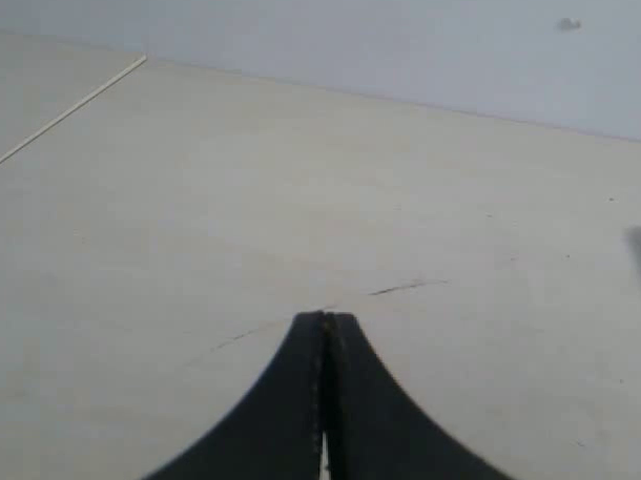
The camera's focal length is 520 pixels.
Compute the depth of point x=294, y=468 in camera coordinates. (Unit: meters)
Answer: 0.063 meters from the camera.
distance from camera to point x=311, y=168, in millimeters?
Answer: Roughly 514 millimeters from the viewpoint.
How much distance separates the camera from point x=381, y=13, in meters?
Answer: Close to 0.597 meters.
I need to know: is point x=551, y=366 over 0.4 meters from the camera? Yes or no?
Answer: no
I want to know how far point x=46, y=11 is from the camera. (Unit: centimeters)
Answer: Around 67.6 centimeters.
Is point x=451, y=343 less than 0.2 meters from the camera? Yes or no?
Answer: no
